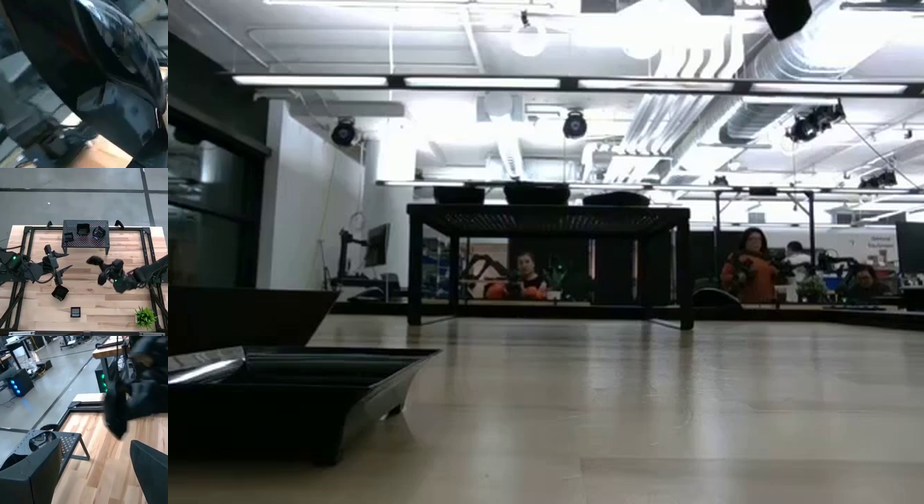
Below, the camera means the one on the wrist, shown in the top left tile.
How far is the glossy held plate seen at (x=88, y=25) from me, looking through this camera, in millimeters? Answer: about 97 millimetres
Determine whether point (x=85, y=67) is located at a distance greater than 60 millimetres from the camera. Write 1 for yes and 0 for no. Answer: 1
How far off is point (x=166, y=152) from whoever took this picture, in millimeters? Answer: about 74 millimetres
How far does the camera sit from point (x=154, y=13), in millimeters? Answer: about 3764 millimetres
Depth to point (x=130, y=93), please. [millimeters] Answer: about 109 millimetres
Depth of point (x=107, y=59) from the viewer, in millimeters? Answer: about 103 millimetres
please estimate depth for point (x=80, y=160)
[millimeters] Answer: about 610 millimetres
